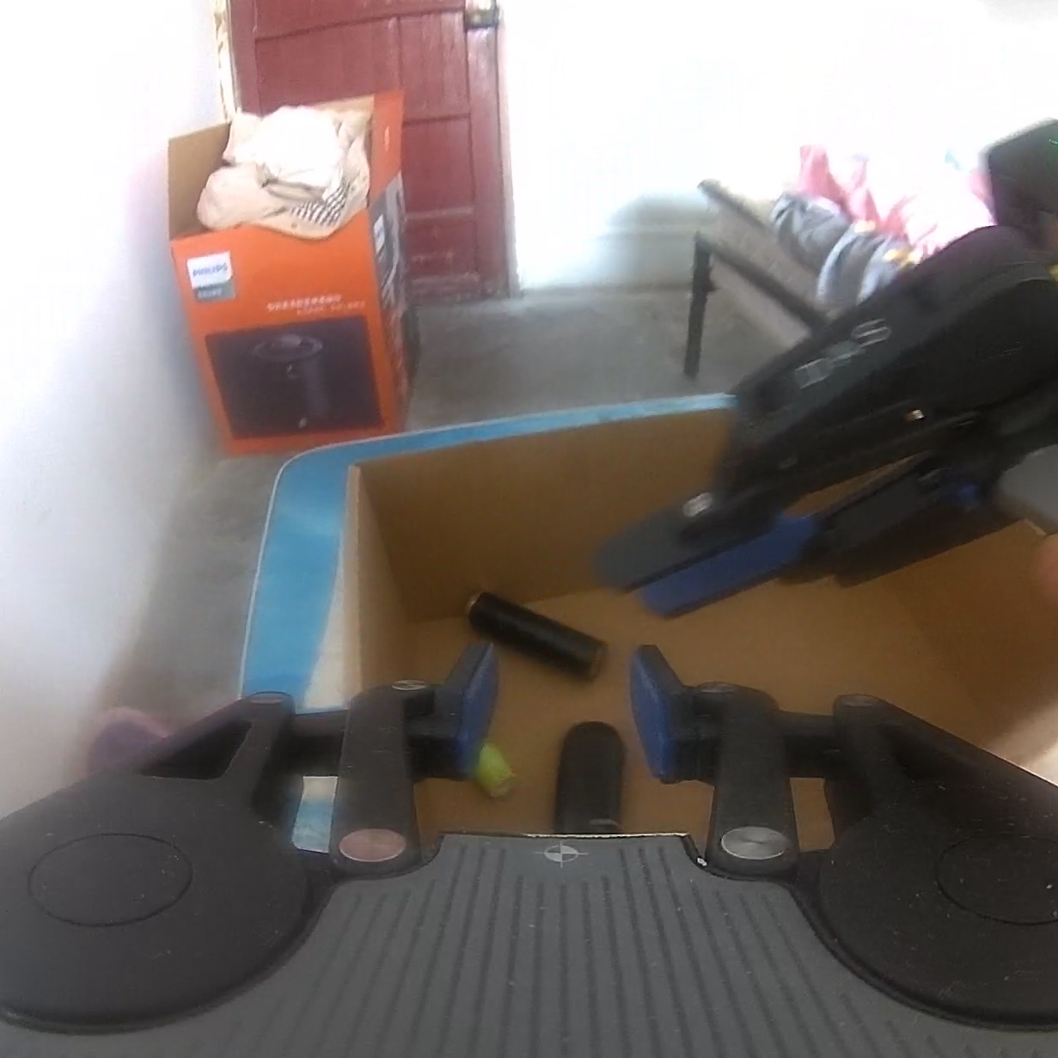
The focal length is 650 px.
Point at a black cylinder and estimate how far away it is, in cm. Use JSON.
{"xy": [502, 621], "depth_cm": 33.0}
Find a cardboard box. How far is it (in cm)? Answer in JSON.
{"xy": [950, 637], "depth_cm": 30.9}
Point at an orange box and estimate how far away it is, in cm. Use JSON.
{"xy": [296, 327], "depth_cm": 115.1}
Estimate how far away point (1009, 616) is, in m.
0.262
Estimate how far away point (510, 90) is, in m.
1.570
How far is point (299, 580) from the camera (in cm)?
38.2
